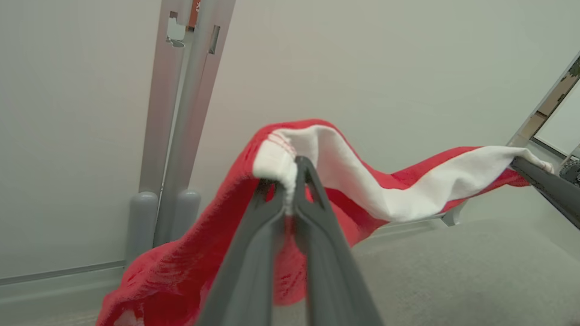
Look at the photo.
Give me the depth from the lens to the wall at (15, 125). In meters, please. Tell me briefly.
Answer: It's roughly 0.299 metres from the lens.
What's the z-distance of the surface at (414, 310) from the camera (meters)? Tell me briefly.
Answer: The surface at (414, 310) sits about 0.281 metres away.
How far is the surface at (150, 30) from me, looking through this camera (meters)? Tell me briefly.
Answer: The surface at (150, 30) sits about 0.306 metres away.
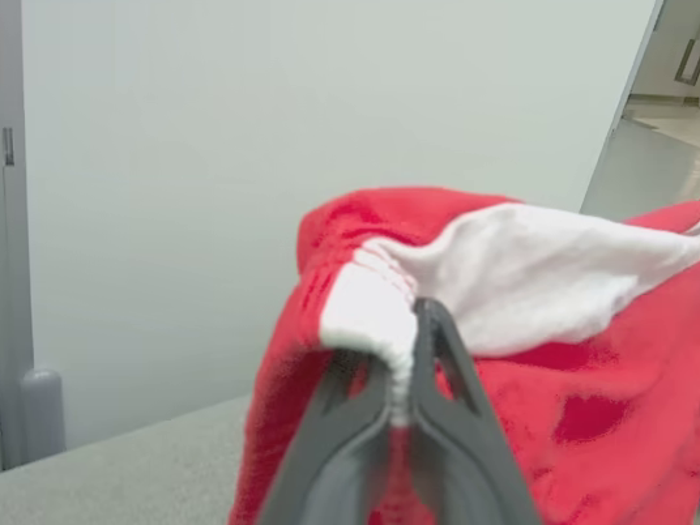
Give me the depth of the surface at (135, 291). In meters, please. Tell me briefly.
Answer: It's roughly 0.706 metres from the lens.
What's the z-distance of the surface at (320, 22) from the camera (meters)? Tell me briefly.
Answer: The surface at (320, 22) sits about 0.698 metres away.
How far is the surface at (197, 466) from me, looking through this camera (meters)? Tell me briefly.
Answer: The surface at (197, 466) sits about 0.426 metres away.
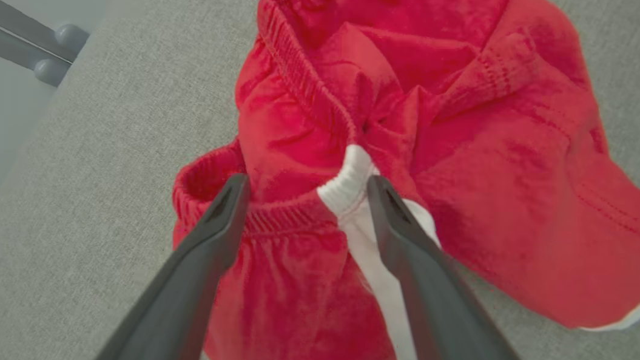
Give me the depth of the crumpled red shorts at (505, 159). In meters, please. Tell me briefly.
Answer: It's roughly 0.121 metres from the lens.
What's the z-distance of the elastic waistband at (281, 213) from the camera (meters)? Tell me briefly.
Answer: The elastic waistband at (281, 213) sits about 0.098 metres away.
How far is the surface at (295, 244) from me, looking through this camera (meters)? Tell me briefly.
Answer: The surface at (295, 244) sits about 0.104 metres away.
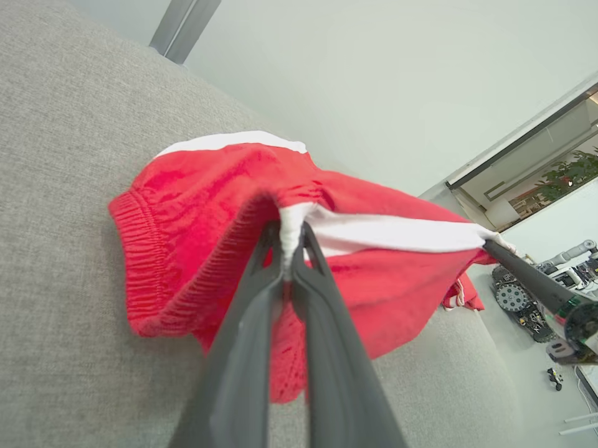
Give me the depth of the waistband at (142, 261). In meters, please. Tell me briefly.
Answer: It's roughly 0.159 metres from the lens.
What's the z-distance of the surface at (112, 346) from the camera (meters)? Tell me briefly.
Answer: The surface at (112, 346) sits about 0.137 metres away.
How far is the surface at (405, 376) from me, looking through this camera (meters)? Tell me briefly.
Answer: The surface at (405, 376) sits about 0.301 metres away.
